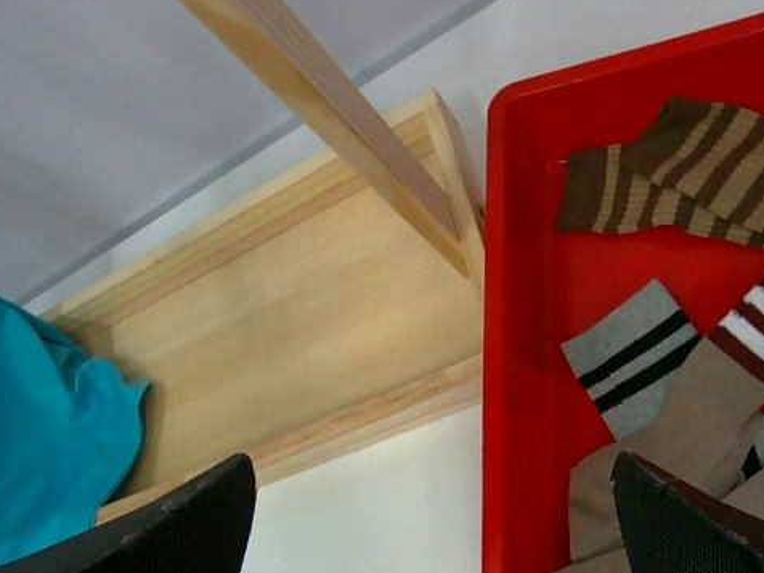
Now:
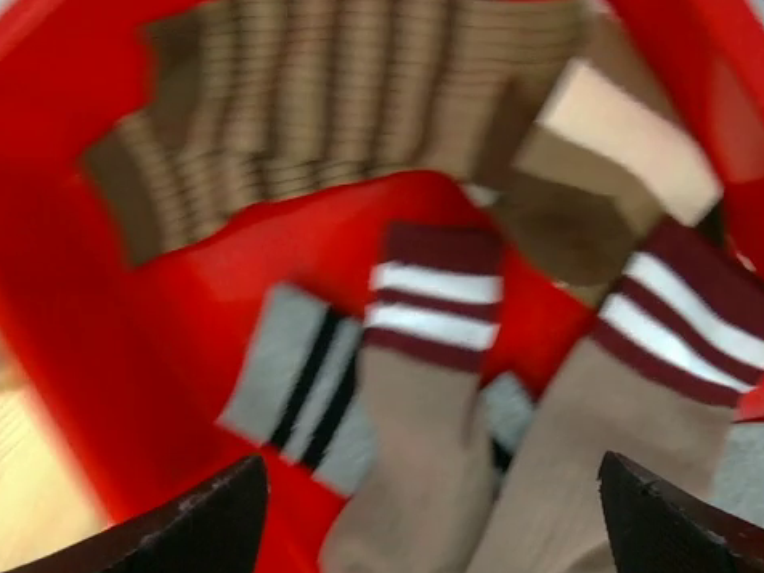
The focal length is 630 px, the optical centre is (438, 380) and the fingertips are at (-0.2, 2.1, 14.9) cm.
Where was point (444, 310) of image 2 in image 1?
out of view
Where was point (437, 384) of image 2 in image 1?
[742, 384]
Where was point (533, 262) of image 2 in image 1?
out of view
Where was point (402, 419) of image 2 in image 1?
[702, 396]
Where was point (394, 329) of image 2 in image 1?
[733, 334]
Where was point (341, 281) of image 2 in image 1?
[698, 300]
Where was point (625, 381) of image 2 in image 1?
out of view
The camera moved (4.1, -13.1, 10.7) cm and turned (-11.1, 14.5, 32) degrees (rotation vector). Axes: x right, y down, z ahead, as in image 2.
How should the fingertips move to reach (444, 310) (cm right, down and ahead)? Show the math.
Same point in image 1: out of view, so can't triangulate
Depth by eye: about 25.1 cm
Right of the camera = (x - centre x) * depth / focal length = (444 - 438) * 25.1 / 630 = 0.2 cm
Down from the camera = (y - centre y) * depth / focal length = (310 - 380) * 25.1 / 630 = -2.8 cm
From the fingertips = (right, down, depth) - fingertips = (0.2, -2.8, 25.1) - (-0.2, 2.1, 14.9) = (0.4, -4.9, 10.2) cm
If I closed now, would that point be between the fingertips? no
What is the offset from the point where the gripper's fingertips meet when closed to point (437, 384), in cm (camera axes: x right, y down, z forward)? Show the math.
Same point in image 1: (742, 384)
Lens distortion: small
With the camera's turn undone = (742, 384) rotated by (11.1, -14.5, -32) degrees = (504, 156)
Disparity in y = 156 - 384 = -228 px
Pixels from centre = 156 - 380 = -224 px
Depth = (focal length * move down - pixels from centre * move ahead) / disparity = (630 * (-13.1) - (-224) * 10.7) / (-228) = (-8253 - (-2396.8)) / (-228) = -5856.2 / (-228) = 25.7 cm
Right of the camera = (x - centre x) * depth / focal length = (437 - 438) * 25.7 / 630 = 0.0 cm
Down from the camera = (y - centre y) * depth / focal length = (384 - 380) * 25.7 / 630 = 0.2 cm
From the fingertips = (right, down, depth) - fingertips = (0.0, 0.2, 25.7) - (-0.2, 2.1, 14.9) = (0.2, -1.9, 10.8) cm
If I closed now, would that point be between the fingertips? no
